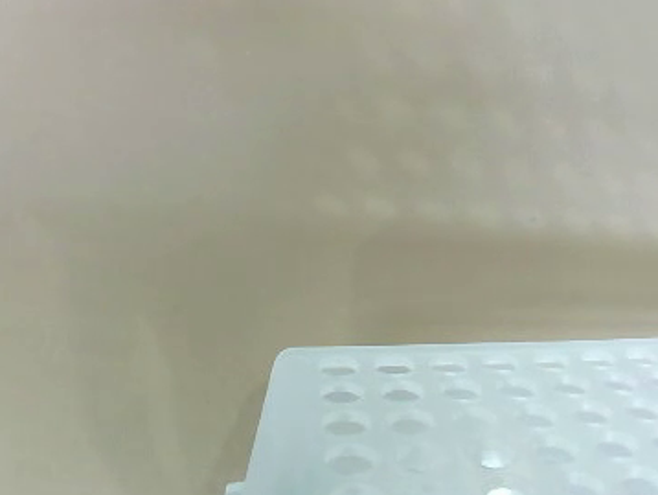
the spot at x=171, y=146 observed depth ... 15.3 centimetres
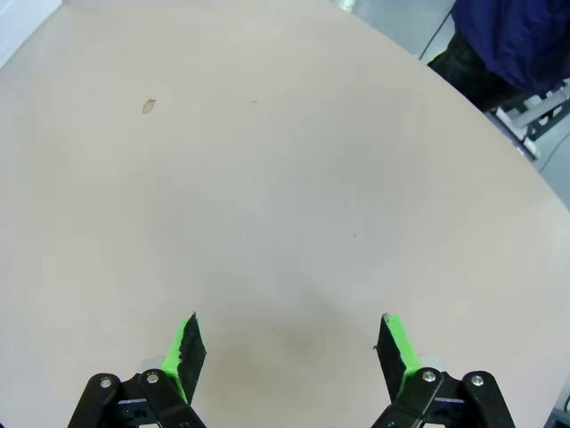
the spot at x=190, y=41 observed depth ... 27.6 centimetres
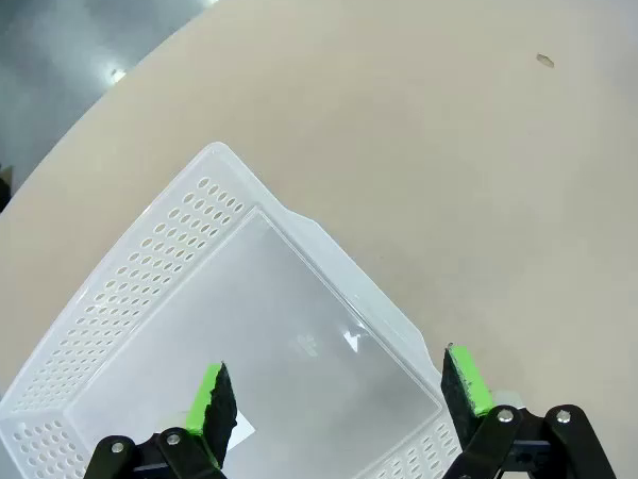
the spot at x=166, y=195 observed depth ... 19.1 centimetres
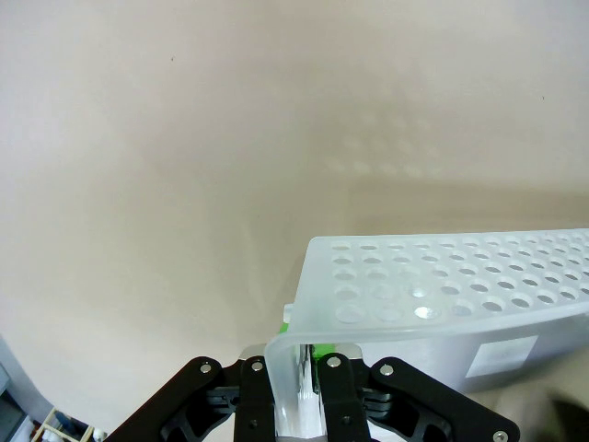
the spot at x=398, y=202 observed depth ... 15.8 centimetres
